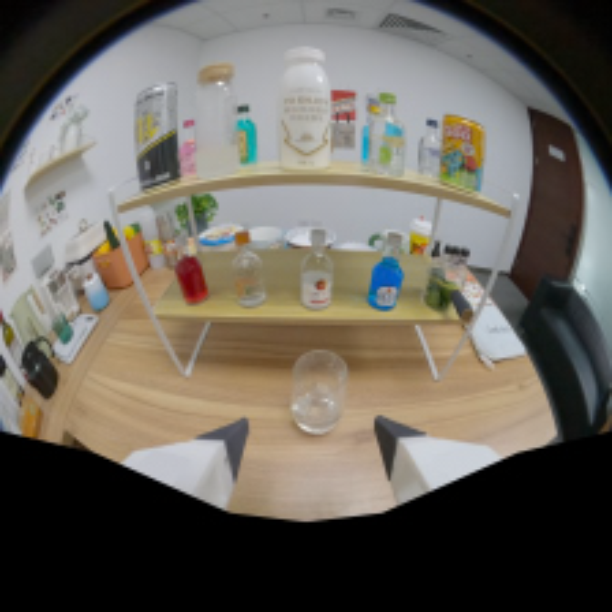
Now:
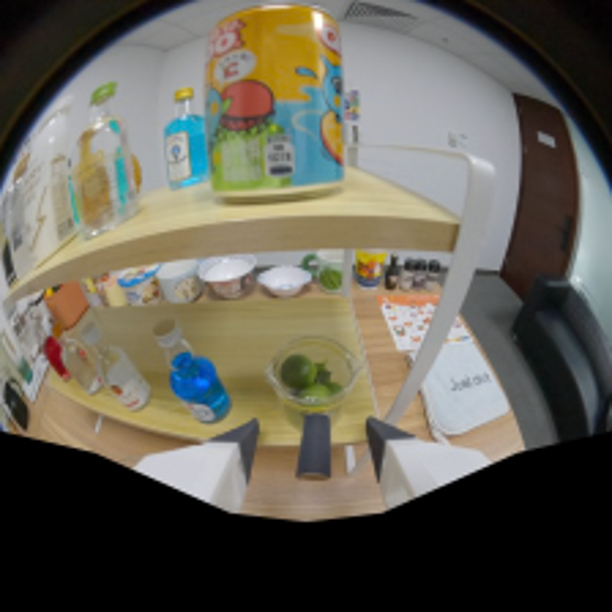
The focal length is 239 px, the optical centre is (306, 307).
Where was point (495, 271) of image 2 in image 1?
[506, 273]
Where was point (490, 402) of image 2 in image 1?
[512, 343]
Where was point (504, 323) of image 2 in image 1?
[512, 318]
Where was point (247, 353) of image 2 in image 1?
hidden
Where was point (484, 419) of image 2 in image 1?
[511, 353]
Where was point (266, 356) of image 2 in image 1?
hidden
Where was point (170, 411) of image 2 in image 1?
[352, 307]
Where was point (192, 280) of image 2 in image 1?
[279, 245]
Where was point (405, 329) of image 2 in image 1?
hidden
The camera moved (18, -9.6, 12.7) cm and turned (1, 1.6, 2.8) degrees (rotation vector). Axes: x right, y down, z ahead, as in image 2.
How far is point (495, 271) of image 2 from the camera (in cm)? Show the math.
Same point in image 1: (506, 273)
Lens distortion: too large to triangulate
Depth ≈ 208.5 cm
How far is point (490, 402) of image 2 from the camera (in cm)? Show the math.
Same point in image 1: (512, 343)
Lens distortion: too large to triangulate
Depth ≈ 30.3 cm
